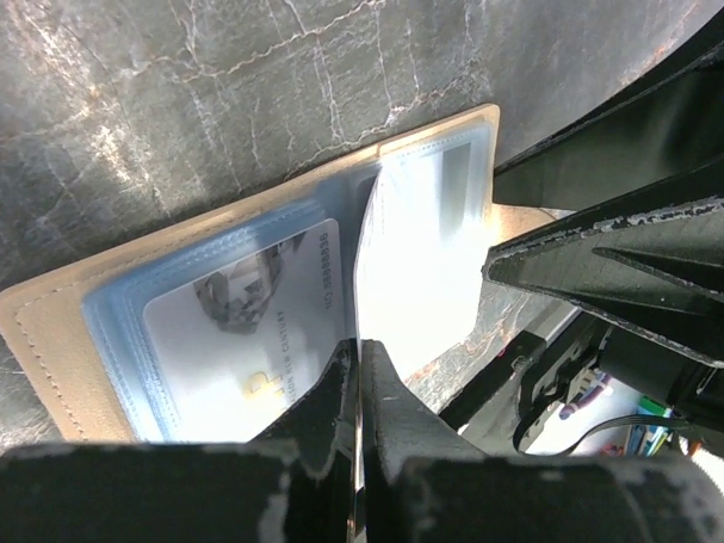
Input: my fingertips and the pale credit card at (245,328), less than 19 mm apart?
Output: Nope
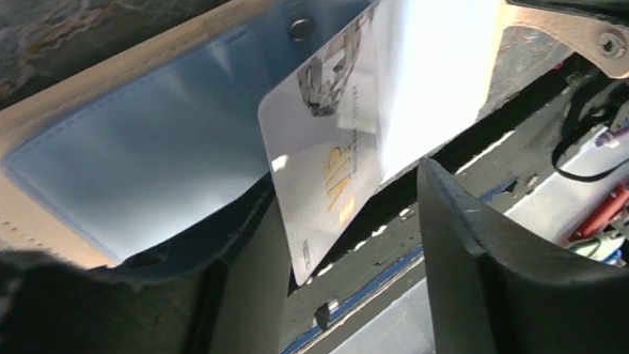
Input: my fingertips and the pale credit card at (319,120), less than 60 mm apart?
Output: Yep
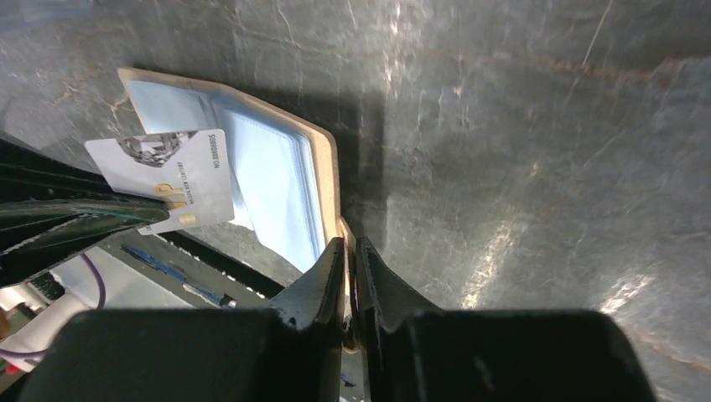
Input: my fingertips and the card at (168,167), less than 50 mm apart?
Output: Nope
